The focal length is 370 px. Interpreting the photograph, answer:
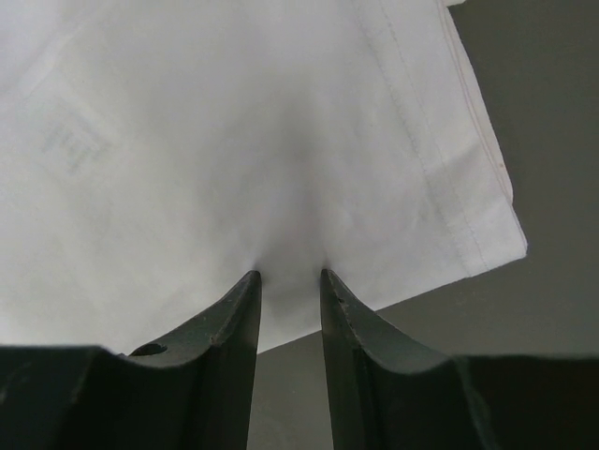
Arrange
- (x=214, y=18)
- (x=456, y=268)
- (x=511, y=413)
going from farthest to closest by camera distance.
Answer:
1. (x=456, y=268)
2. (x=214, y=18)
3. (x=511, y=413)

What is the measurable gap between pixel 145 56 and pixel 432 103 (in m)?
0.103

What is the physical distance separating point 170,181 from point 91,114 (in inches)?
1.48

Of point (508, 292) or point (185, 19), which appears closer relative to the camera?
point (185, 19)

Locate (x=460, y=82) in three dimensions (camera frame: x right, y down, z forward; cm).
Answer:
(5.6, -5.0, 12.6)

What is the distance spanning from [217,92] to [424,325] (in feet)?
0.410

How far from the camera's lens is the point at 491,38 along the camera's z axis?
122 mm

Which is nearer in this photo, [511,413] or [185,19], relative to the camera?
[511,413]

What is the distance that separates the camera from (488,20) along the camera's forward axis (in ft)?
0.394

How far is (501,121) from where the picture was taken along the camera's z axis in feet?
0.424

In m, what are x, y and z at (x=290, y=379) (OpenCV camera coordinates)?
(-0.004, 0.069, 0.168)

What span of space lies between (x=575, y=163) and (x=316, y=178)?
0.094 meters

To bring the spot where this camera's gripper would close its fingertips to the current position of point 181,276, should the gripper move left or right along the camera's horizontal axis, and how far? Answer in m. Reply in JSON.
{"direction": "left", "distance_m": 0.046}

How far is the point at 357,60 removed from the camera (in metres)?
0.126

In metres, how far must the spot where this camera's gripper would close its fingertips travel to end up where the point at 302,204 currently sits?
0.031

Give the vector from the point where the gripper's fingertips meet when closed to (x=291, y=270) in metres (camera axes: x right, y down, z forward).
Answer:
(0.000, -0.003, 0.001)

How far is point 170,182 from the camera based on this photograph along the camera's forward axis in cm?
14.1

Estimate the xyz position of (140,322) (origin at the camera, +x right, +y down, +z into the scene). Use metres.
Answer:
(-0.070, 0.042, 0.162)

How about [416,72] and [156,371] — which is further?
[416,72]

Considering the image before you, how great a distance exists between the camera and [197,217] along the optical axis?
0.476ft

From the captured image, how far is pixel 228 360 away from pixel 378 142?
0.304 ft

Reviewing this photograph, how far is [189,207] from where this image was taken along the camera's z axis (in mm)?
144

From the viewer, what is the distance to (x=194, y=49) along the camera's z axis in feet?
0.417

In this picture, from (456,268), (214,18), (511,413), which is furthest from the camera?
(456,268)

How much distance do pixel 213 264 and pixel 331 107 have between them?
7.7 centimetres

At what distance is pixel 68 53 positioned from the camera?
13.0 centimetres

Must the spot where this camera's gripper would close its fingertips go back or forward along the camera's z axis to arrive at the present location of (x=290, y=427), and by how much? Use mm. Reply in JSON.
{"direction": "forward", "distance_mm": 28}
